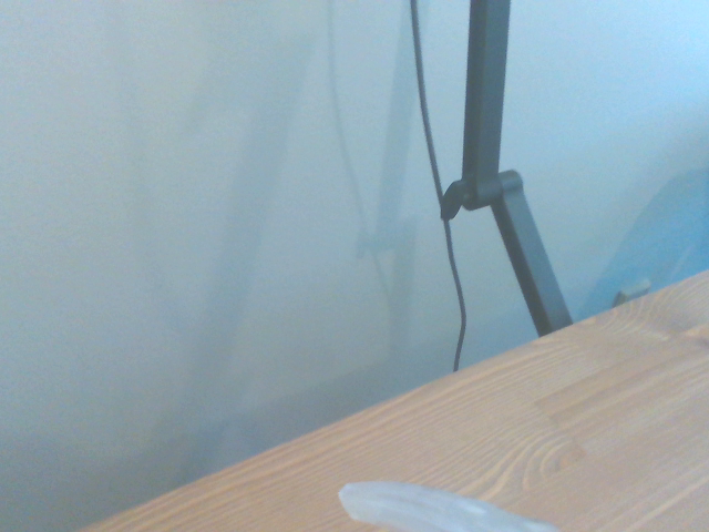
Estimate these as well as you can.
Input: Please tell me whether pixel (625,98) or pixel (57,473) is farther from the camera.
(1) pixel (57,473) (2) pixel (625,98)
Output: (2)
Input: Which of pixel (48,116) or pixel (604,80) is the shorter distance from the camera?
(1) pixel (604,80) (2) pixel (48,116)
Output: (2)
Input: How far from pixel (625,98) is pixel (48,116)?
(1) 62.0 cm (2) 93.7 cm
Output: (1)
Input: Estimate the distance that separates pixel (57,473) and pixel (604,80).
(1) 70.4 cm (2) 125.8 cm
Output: (1)
